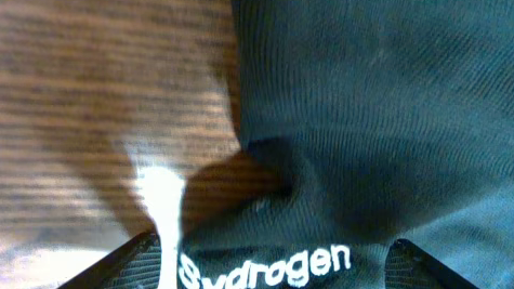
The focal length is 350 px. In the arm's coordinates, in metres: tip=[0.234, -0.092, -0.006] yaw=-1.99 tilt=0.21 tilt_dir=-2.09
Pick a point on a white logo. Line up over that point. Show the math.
White logo: at (237, 281)
Going straight down, the gripper lands at: (273, 252)
Error right in the picture ≈ -0.010 m
Error up in the picture ≈ -0.002 m
Picture right, in the arm's axes = (cos(yaw), sin(yaw)) = (cos(-1.99), sin(-1.99)) = (-0.407, -0.913)
Picture up, in the arm's axes = (-sin(yaw), cos(yaw)) = (0.913, -0.407)
Move = error right × picture right + error up × picture up = -0.010 × (-0.407, -0.913) + (-0.002) × (0.913, -0.407) = (0.002, 0.010) m
New position = tip + move = (0.234, -0.092) + (0.002, 0.010) = (0.236, -0.082) m
Distance to move = √(0.002² + 0.010²) = 0.010 m
Lined up before the move (within 0.02 m)? 0.010 < 0.02, so yes
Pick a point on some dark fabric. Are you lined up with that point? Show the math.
Dark fabric: at (430, 44)
Going straight down, the gripper lands at: (273, 252)
Error right in the picture ≈ 0.036 m
Error up in the picture ≈ 0.054 m
Picture right, in the arm's axes = (cos(yaw), sin(yaw)) = (cos(-1.99), sin(-1.99)) = (-0.407, -0.913)
Picture up, in the arm's axes = (-sin(yaw), cos(yaw)) = (0.913, -0.407)
Move = error right × picture right + error up × picture up = 0.036 × (-0.407, -0.913) + 0.054 × (0.913, -0.407) = (0.035, -0.055) m
New position = tip + move = (0.234, -0.092) + (0.035, -0.055) = (0.269, -0.147) m
Distance to move = √(0.035² + (-0.055)²) = 0.065 m
Lined up (within 0.02 m)? 0.065 ≥ 0.02, so no
